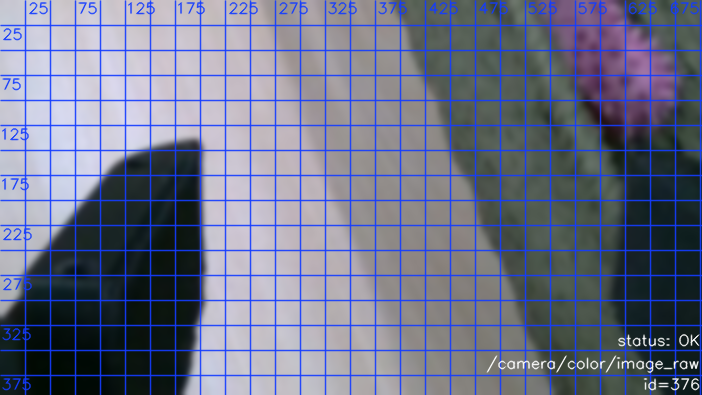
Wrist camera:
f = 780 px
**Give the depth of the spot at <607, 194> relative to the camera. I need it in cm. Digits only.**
10

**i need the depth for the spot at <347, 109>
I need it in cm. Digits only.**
25

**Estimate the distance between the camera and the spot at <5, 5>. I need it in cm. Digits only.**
27

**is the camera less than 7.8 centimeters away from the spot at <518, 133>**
No

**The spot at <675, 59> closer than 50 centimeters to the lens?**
Yes

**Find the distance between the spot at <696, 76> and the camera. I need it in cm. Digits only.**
24

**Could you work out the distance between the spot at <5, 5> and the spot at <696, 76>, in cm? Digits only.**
24

